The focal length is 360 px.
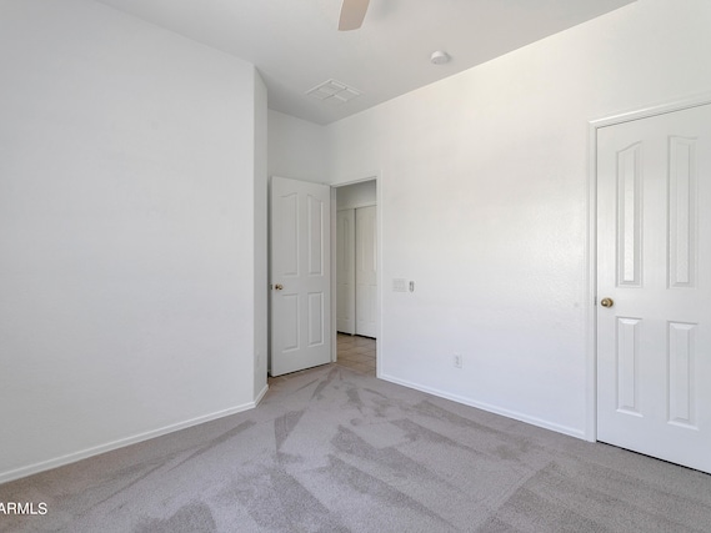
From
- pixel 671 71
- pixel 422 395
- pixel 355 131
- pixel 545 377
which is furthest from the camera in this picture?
pixel 355 131

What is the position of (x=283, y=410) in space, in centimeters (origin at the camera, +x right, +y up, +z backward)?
(-60, -119, -300)

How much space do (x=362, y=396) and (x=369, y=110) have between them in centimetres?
291

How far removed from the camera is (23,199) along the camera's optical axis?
209cm

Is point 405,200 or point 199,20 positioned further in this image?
point 405,200

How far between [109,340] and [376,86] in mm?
2995

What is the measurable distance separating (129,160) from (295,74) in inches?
61.4

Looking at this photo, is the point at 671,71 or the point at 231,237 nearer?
the point at 671,71

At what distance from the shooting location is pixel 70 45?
2.24 metres

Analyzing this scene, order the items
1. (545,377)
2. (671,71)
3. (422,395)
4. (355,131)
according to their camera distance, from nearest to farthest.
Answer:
1. (671,71)
2. (545,377)
3. (422,395)
4. (355,131)

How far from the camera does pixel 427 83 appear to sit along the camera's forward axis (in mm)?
3322

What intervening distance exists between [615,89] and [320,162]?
2.94 m

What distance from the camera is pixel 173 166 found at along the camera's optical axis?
2664 mm

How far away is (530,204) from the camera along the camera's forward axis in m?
2.74

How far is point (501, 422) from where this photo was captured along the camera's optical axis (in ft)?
9.10

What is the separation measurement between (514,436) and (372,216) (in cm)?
393

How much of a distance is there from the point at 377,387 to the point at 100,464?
7.25 feet

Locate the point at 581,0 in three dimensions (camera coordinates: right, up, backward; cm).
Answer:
(140, 165, -225)

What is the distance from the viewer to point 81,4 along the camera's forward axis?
2276 millimetres

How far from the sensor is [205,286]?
9.28 feet

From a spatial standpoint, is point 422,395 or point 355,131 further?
point 355,131

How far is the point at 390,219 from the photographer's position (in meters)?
3.71

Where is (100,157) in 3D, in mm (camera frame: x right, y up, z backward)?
(-1644, 700, -2353)
